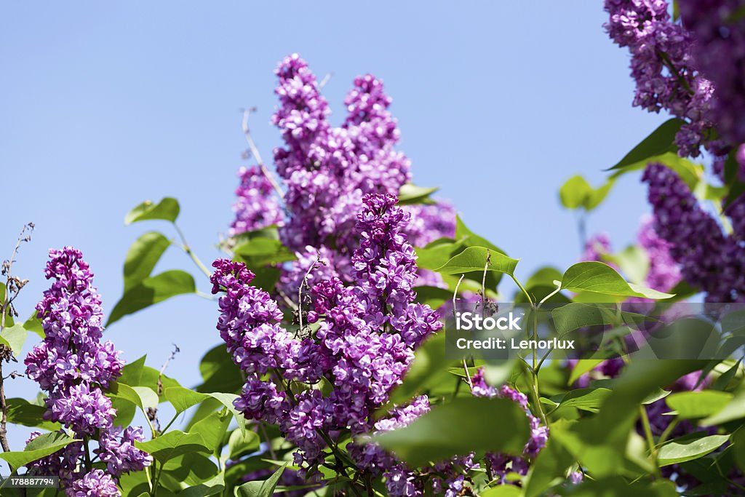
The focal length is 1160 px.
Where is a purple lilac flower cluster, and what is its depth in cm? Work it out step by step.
Pixel: (337, 342)
Edge pixels: (258, 418), (408, 217)
Apparent span = √((408 - 258)² + (418 - 217)²) = 251 px
True span ≈ 16.2 cm
Distance = focal length · true span / apparent span = 1160 · 16.2 / 251 = 74.9 cm
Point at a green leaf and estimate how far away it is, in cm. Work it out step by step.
Pixel: (459, 431)
Edge pixels: (374, 442), (526, 420)
Apparent span = √((526 - 374)² + (442 - 420)²) = 154 px
True span ≈ 7.7 cm
Distance = focal length · true span / apparent span = 1160 · 7.7 / 154 = 58.0 cm
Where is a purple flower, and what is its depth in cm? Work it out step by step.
Pixel: (81, 380)
Edge pixels: (60, 251), (98, 495)
Apparent span = √((98 - 60)² + (495 - 251)²) = 247 px
True span ≈ 17.6 cm
Distance = focal length · true span / apparent span = 1160 · 17.6 / 247 = 82.7 cm
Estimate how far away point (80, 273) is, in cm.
84.9
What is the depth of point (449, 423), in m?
0.570
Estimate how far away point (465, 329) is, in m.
0.766
